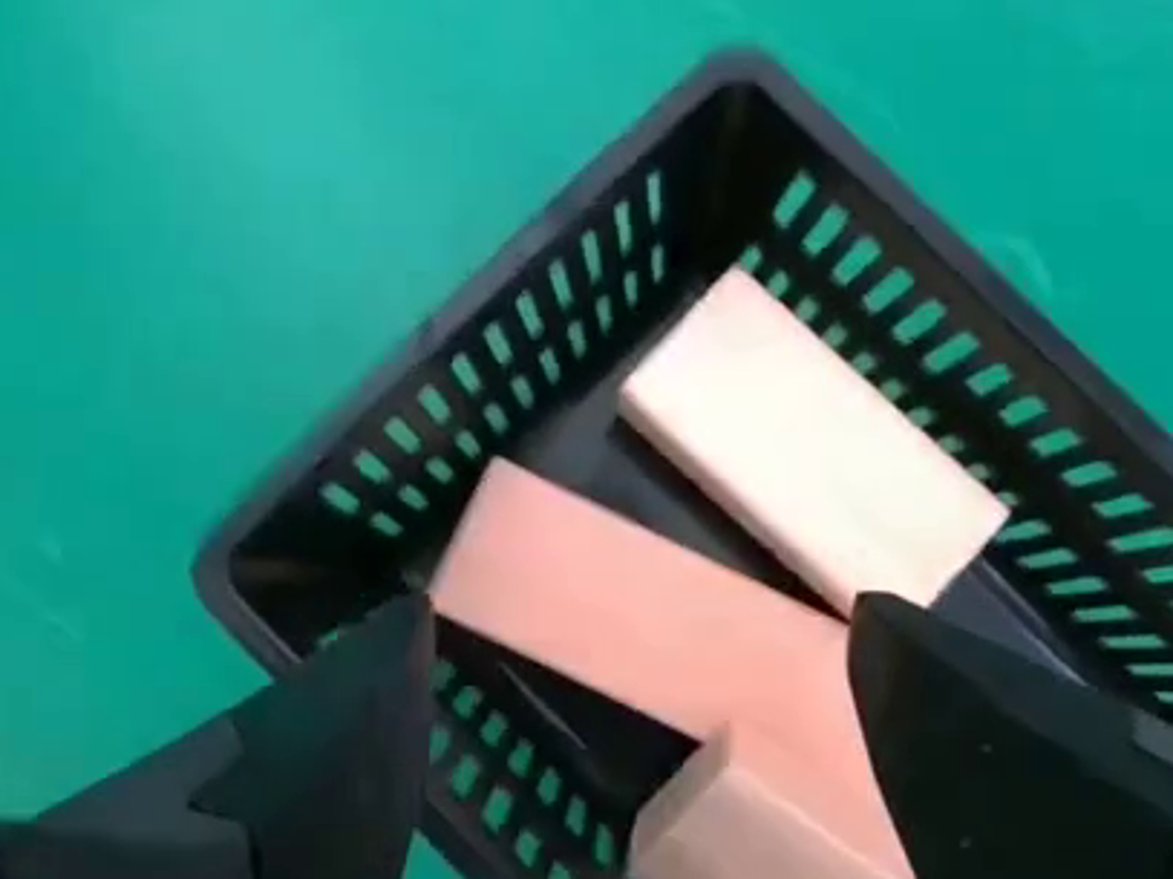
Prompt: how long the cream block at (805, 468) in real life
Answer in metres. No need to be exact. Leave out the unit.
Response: 0.06

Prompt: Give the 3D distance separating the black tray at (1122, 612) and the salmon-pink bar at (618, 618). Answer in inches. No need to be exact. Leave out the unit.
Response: 3

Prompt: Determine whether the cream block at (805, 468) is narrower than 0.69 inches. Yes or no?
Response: No

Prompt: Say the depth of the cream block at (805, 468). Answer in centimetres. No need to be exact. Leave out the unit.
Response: 15

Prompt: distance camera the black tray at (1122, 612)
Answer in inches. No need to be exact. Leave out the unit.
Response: 6

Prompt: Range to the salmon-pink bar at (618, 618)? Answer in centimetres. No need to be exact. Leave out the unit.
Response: 16

